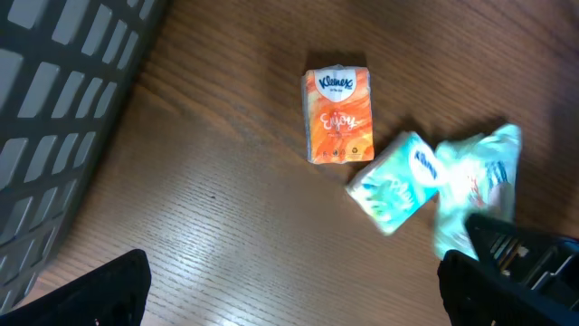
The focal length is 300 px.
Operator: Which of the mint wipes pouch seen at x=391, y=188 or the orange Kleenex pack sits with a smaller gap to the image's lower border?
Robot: The mint wipes pouch.
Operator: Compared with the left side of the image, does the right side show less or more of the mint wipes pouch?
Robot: More.
